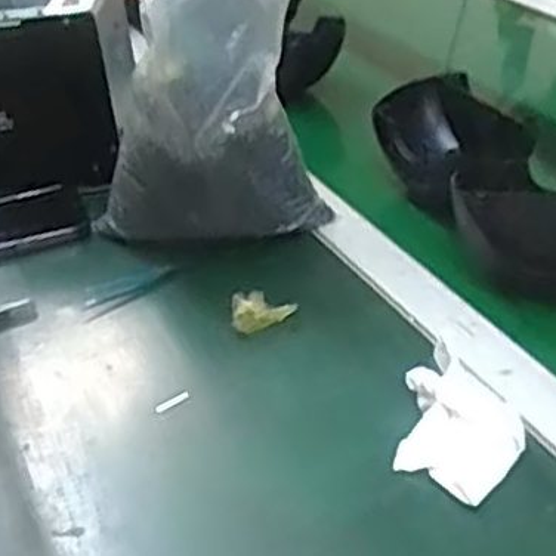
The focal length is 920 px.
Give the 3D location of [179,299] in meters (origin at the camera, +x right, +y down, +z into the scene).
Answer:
(-0.068, 0.015, 0.635)

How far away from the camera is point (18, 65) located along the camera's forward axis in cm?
73.8

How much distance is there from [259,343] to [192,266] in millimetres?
101

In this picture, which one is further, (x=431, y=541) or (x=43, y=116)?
(x=43, y=116)

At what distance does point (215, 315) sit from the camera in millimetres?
610

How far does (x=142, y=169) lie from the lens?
656 mm

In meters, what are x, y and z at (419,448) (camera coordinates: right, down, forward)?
(0.076, 0.092, 0.499)

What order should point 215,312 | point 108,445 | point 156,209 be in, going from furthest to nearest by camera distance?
point 156,209, point 215,312, point 108,445

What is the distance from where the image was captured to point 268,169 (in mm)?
660

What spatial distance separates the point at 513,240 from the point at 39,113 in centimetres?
39.3

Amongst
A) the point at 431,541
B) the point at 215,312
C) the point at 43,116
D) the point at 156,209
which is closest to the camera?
the point at 431,541

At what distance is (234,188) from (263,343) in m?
0.12

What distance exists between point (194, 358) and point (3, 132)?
315 millimetres

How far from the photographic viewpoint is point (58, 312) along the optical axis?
0.63 meters

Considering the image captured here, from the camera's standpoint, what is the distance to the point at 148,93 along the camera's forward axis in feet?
2.14

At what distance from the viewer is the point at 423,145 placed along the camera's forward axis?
0.69 m

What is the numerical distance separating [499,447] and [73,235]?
1.232 ft

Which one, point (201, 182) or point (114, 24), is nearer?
point (201, 182)

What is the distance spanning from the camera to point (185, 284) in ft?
2.13

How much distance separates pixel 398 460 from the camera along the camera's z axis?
496 millimetres

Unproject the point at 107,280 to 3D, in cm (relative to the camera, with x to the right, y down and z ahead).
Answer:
(-12.3, 0.1, 65.6)

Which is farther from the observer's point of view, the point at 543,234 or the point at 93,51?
the point at 93,51

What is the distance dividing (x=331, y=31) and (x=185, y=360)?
465mm
